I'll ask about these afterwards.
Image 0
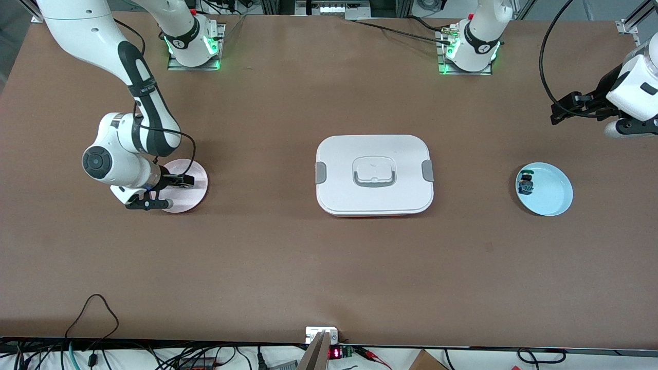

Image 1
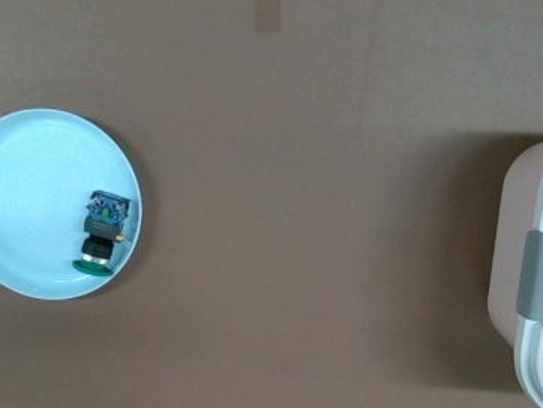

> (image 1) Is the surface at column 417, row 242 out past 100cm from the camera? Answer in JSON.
{"value": false}
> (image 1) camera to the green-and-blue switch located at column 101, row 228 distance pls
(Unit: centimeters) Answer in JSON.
{"value_cm": 53.6}
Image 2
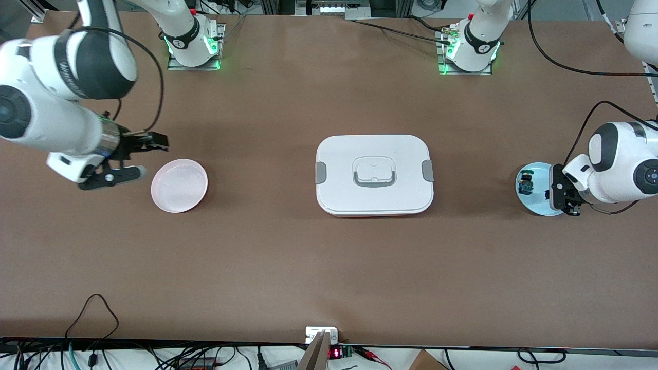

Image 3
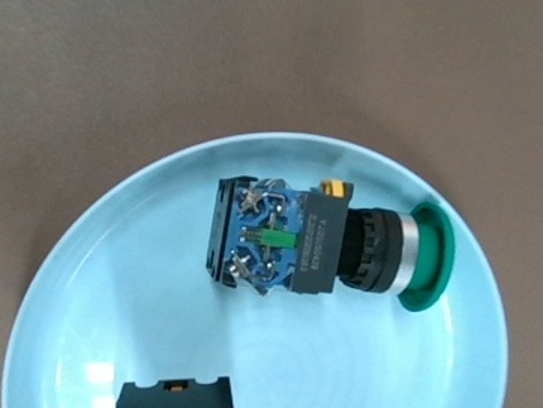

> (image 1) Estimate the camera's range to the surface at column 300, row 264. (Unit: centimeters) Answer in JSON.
{"value_cm": 57.8}
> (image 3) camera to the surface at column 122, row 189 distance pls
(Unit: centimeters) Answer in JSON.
{"value_cm": 18.2}
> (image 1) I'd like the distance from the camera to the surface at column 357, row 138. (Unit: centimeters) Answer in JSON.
{"value_cm": 56.5}
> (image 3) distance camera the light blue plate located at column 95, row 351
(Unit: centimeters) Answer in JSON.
{"value_cm": 19.9}
